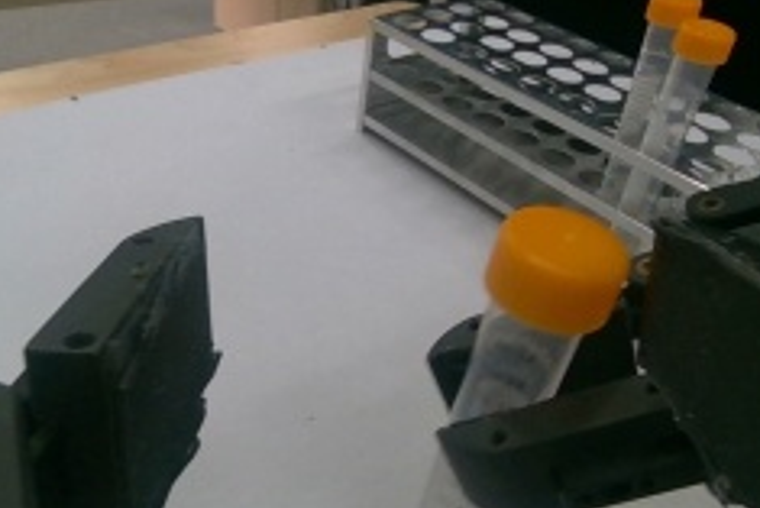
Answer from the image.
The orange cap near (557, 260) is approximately 2.0 centimetres in width.
